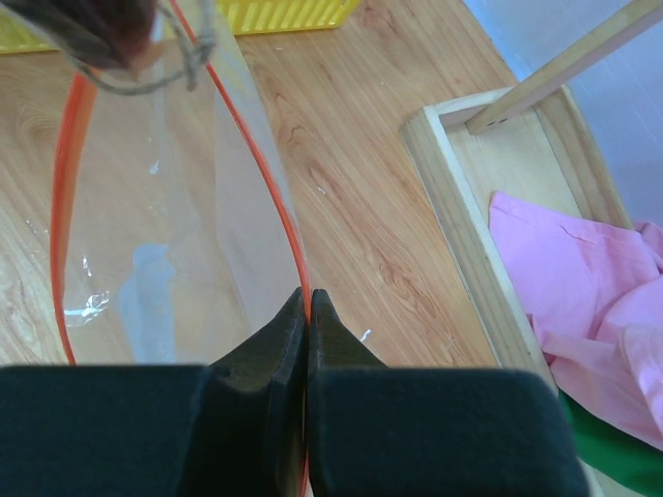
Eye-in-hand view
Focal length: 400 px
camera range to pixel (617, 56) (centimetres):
47.9
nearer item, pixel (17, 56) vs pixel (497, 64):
pixel (17, 56)
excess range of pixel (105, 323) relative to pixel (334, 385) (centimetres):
29.1
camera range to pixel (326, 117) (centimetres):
43.7
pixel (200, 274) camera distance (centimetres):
35.6
